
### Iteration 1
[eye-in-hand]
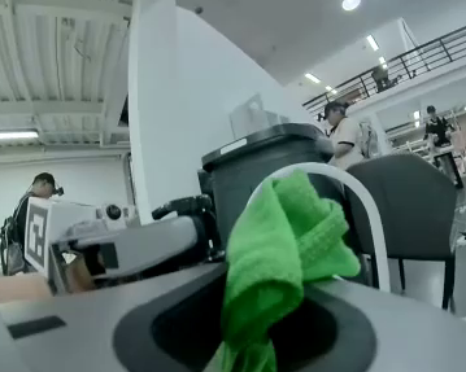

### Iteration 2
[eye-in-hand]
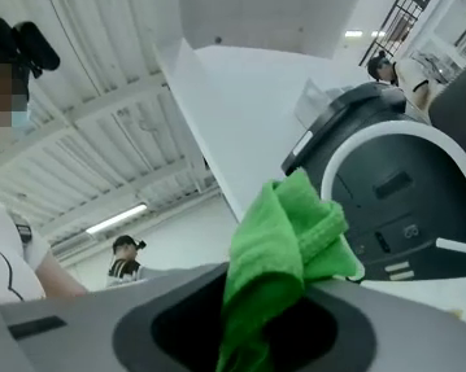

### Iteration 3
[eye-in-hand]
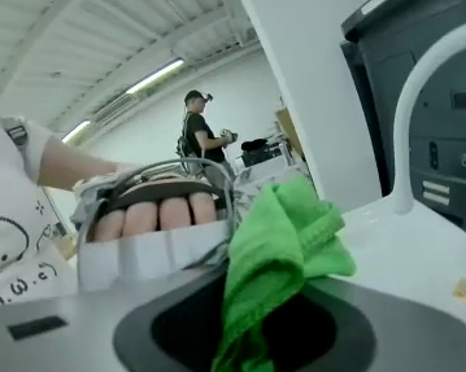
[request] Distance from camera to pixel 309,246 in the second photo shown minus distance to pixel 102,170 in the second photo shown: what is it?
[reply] -251cm
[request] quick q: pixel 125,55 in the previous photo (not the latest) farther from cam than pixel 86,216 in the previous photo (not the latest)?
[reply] no
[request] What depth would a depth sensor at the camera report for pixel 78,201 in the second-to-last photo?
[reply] 286cm
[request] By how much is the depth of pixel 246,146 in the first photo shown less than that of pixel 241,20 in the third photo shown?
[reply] 158cm
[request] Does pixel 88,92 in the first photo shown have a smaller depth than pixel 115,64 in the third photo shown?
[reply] yes
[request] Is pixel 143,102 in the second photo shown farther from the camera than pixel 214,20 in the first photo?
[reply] no
